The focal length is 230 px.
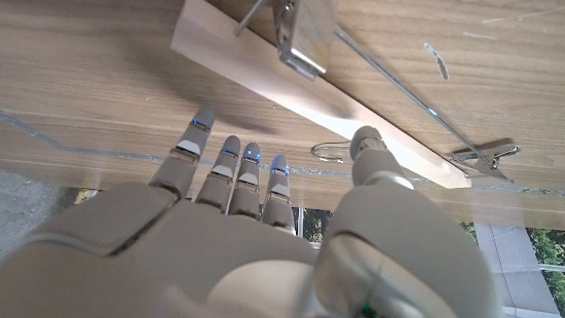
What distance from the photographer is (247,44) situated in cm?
11.7

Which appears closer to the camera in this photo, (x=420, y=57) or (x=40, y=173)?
(x=420, y=57)

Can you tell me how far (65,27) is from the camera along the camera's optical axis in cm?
12.8

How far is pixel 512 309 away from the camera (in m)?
0.536

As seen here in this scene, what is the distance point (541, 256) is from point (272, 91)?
84.3 cm

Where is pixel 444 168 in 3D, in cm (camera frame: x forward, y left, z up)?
(24.7, -17.0, -1.0)

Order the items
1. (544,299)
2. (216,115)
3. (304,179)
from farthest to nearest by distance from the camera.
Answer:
(544,299), (304,179), (216,115)

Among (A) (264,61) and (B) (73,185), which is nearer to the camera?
(A) (264,61)

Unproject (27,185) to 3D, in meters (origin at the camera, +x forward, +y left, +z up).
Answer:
(0.464, 0.540, -0.051)

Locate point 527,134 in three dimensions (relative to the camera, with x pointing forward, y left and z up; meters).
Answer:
(0.207, -0.213, 0.019)

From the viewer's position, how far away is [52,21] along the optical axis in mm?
125

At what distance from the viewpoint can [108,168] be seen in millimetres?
373

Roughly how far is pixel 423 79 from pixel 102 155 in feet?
1.268

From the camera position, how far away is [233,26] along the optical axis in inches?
4.47

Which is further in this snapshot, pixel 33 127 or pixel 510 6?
pixel 33 127

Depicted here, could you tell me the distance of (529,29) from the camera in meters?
0.118

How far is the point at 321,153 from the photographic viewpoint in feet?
0.865

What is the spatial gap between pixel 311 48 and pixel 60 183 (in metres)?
0.656

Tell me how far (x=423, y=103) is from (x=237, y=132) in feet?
0.529

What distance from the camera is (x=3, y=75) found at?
169 mm

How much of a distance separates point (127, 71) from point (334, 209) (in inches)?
19.60

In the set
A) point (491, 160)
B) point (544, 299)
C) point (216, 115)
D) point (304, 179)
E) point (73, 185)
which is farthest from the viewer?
point (544, 299)

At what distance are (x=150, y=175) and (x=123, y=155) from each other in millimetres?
95
